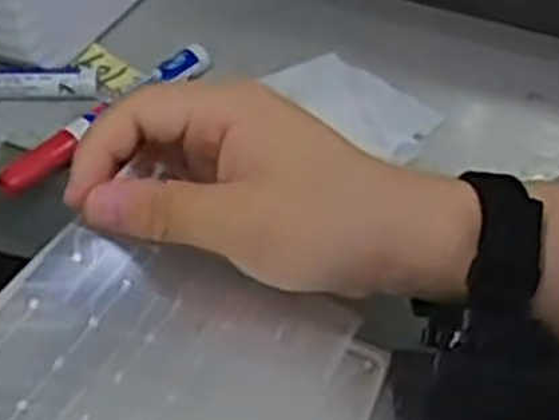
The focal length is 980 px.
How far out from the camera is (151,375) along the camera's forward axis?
0.351 m

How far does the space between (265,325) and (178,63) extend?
0.233 metres

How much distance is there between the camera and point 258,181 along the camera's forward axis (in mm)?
360

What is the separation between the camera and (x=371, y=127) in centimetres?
53.4

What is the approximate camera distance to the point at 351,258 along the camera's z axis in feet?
1.194

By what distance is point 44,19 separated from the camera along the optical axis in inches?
21.92

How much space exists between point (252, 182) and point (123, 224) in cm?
4.8

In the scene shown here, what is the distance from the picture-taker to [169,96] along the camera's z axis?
358mm

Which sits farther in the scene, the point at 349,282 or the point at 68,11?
the point at 68,11

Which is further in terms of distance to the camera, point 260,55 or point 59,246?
point 260,55

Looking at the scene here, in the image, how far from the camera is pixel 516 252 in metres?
0.360

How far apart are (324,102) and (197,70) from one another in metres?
0.081

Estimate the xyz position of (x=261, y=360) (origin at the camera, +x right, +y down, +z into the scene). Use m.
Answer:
(-0.006, 0.056, 0.370)

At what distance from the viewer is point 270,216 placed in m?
0.361

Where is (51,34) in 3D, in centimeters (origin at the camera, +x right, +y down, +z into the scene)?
(-12.7, -9.9, 56.5)

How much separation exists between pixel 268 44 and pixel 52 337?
0.307 metres

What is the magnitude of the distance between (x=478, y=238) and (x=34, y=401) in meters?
0.166

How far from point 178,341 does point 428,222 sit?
102 millimetres

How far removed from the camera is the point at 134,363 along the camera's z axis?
35.2 cm

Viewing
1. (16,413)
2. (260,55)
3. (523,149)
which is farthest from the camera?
(260,55)

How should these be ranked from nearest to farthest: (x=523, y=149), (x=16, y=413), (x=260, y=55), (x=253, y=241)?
(x=16, y=413) < (x=253, y=241) < (x=523, y=149) < (x=260, y=55)

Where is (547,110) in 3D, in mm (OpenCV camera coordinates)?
(159, -59, 568)

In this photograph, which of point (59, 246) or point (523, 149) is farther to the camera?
point (523, 149)
